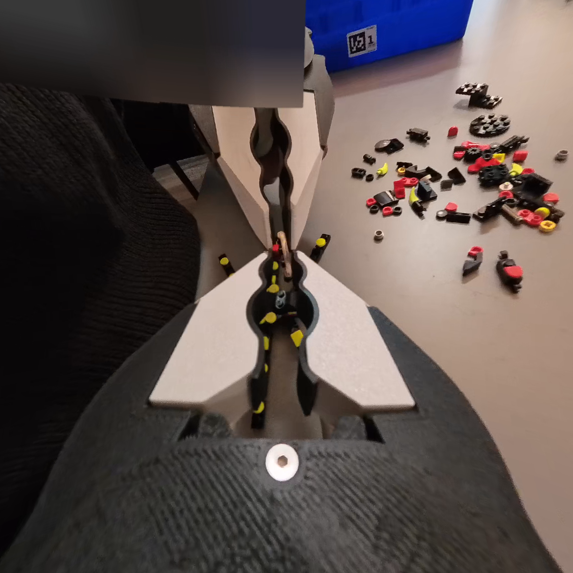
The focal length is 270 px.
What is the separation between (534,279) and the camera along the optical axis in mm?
173

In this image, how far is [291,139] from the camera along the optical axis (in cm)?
15.7

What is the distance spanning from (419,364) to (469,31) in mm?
519

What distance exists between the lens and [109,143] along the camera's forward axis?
25.1 cm

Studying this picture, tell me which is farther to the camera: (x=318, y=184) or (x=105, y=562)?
(x=318, y=184)

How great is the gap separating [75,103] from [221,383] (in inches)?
10.33

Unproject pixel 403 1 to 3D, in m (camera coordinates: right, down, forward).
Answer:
(0.150, -0.364, 0.330)

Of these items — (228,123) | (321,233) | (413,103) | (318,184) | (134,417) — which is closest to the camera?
(134,417)

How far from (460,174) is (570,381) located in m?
0.17

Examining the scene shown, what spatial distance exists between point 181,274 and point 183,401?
0.19m

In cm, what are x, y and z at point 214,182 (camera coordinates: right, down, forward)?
(-9.6, -14.0, 35.2)

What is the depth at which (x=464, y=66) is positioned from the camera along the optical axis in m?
0.32

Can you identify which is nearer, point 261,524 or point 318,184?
point 261,524

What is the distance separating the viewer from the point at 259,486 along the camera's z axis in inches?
1.89

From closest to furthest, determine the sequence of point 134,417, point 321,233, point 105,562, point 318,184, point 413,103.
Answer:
point 105,562, point 134,417, point 321,233, point 318,184, point 413,103

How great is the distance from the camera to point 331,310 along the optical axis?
93mm

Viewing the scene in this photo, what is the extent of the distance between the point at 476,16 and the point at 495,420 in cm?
54.3

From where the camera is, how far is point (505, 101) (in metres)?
0.27

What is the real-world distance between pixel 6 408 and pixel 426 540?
218 mm

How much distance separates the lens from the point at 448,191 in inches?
9.06

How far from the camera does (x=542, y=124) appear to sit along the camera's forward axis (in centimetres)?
23.8

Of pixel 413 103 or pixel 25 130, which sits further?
pixel 413 103

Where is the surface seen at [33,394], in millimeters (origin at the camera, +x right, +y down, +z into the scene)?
(-156, 66, 166)
